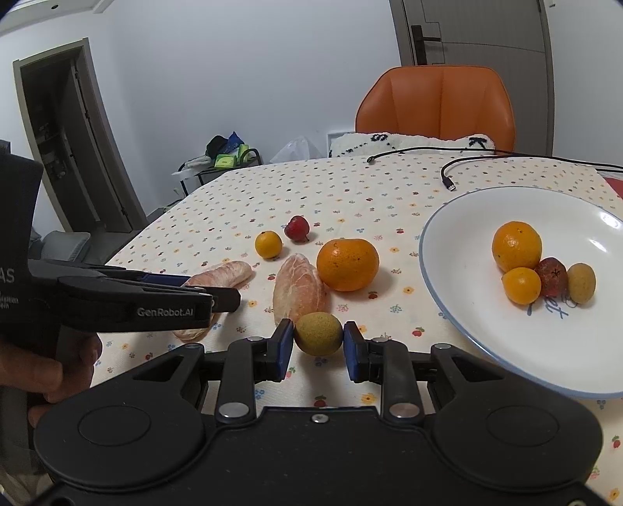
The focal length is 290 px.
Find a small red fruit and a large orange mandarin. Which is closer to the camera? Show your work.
Small red fruit: pixel (297, 231), depth ≈ 27.3 cm
Large orange mandarin: pixel (347, 264), depth ≈ 19.1 cm
Compare the depths: 19.1 < 27.3
Closer: large orange mandarin
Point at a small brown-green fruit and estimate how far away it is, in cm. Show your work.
Pixel: (316, 331)
Edges: (318, 312), (318, 356)
Span in pixels = 356 − 312 = 44 px
Physical span ≈ 2.2 cm
Distance from the camera = focal length × physical span ÷ span in pixels = 290 × 2.2 ÷ 44 = 14.5 cm
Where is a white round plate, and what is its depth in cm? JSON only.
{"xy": [548, 352], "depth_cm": 12.4}
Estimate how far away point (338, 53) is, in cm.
134.6
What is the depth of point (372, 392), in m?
0.14
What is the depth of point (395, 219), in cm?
28.3
